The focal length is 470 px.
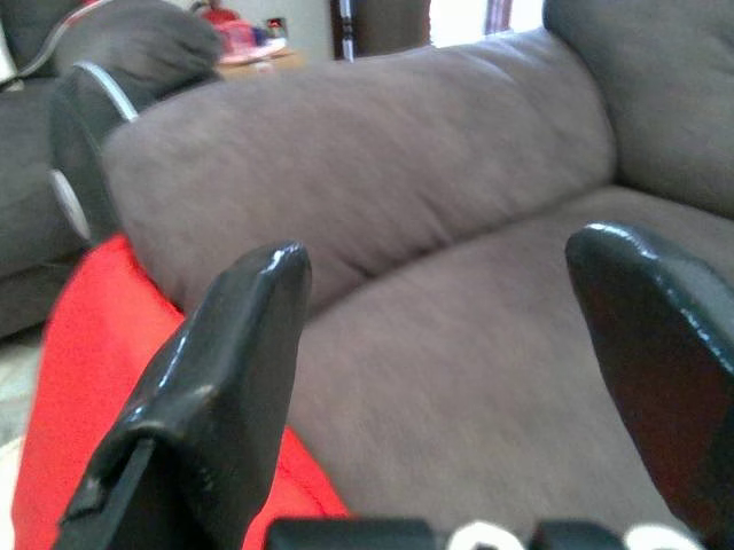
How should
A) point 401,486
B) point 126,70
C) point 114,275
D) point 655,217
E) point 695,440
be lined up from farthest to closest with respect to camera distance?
point 126,70 → point 655,217 → point 114,275 → point 401,486 → point 695,440

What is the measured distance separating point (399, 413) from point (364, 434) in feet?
0.093

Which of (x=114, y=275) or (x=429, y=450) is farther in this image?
(x=114, y=275)

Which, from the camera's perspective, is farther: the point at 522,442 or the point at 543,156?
the point at 543,156

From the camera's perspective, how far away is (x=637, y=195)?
0.546 meters

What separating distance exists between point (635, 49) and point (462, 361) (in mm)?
437

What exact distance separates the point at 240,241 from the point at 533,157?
1.091 feet

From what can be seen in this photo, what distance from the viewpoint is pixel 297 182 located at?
399 mm

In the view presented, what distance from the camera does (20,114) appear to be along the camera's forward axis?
85.7cm

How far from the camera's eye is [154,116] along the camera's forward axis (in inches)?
17.11

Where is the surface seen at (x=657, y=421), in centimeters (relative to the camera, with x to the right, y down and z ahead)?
(4.6, 2.4, 7.2)

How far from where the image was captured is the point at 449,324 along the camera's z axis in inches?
14.74

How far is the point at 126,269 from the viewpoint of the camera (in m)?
0.405

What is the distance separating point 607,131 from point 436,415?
0.442 metres

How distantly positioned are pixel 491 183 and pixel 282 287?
0.437m

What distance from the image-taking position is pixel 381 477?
0.288m

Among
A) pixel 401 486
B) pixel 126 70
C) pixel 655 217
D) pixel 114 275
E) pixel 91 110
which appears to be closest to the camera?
pixel 401 486

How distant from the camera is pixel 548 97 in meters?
0.543

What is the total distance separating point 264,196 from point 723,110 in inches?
18.81

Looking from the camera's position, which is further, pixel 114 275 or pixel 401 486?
pixel 114 275

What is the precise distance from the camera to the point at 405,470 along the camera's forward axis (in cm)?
28.8

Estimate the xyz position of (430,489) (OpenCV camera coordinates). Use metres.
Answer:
(0.039, 0.133, 0.277)

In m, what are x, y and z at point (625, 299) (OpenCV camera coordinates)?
(0.045, 0.006, 0.079)
